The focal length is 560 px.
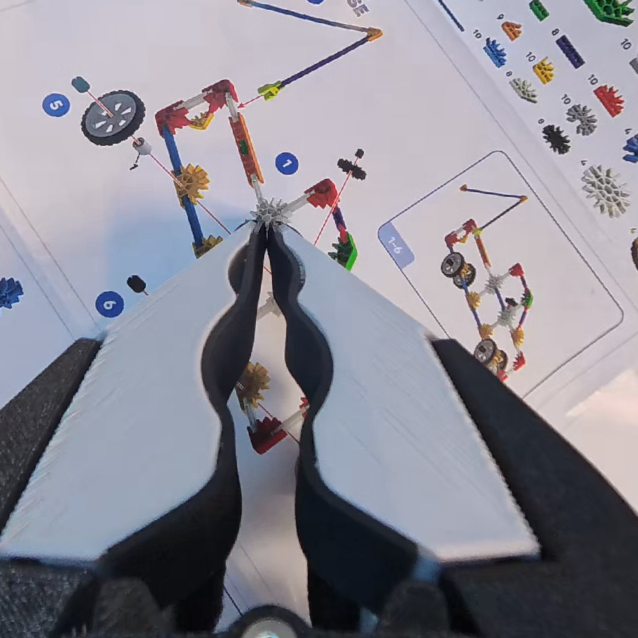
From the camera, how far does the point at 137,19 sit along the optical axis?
15.4 cm

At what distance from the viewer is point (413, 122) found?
17.5 centimetres

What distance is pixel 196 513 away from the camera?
6.9cm

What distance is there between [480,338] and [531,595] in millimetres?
111

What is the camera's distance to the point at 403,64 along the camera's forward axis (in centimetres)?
17.7

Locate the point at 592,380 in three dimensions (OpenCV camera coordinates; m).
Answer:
(0.080, 0.017, 0.177)

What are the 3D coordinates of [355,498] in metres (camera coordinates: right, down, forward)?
(0.004, 0.022, 0.072)

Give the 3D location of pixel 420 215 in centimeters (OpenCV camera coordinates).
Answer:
(3.0, -3.2, 17.1)

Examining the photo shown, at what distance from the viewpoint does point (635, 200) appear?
18.3 cm

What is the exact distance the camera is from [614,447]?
0.576 feet

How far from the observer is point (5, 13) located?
0.470 ft

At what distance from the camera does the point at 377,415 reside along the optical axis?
83mm

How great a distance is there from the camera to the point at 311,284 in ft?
0.36
